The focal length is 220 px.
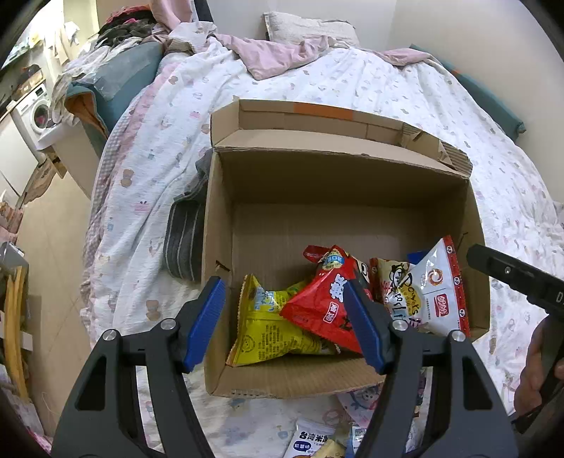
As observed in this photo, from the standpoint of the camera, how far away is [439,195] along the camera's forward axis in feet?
0.744

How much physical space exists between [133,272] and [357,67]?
84.9cm

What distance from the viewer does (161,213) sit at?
272mm

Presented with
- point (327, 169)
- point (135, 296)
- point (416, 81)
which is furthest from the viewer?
point (416, 81)

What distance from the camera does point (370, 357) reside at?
6.7 centimetres

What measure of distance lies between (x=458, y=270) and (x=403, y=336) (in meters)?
0.153

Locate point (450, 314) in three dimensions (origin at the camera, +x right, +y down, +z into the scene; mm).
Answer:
(155, 81, 144)

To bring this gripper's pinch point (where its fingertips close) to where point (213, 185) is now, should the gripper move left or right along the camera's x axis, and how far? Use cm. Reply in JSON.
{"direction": "left", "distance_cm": 5.0}

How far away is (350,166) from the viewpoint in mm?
180

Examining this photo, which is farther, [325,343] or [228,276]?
[228,276]

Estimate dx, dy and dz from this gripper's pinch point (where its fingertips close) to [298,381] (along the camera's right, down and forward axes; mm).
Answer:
(12, 82, 3)

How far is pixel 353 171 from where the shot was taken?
0.623 ft

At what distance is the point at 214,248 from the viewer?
0.158m

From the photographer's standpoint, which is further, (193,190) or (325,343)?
(193,190)

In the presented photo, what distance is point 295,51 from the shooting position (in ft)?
1.962

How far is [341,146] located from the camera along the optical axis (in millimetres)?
187

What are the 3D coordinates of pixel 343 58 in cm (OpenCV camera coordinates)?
(22.7, -63.2, 61.4)

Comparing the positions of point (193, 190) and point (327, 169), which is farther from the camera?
point (193, 190)

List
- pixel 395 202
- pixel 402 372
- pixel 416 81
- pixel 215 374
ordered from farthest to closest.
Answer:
pixel 416 81 → pixel 395 202 → pixel 215 374 → pixel 402 372

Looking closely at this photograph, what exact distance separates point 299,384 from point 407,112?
2.129ft

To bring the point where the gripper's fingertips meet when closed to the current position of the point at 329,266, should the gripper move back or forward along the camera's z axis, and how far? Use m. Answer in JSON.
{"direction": "forward", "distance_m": 0.050}

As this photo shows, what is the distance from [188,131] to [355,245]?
0.336 metres

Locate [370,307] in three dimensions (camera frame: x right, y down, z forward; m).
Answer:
(0.038, 0.036, 0.085)

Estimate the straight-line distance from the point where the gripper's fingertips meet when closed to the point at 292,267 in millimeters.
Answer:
108

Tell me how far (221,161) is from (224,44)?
726 mm

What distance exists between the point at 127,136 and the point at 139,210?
13.4 centimetres

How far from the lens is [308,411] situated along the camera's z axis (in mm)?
163
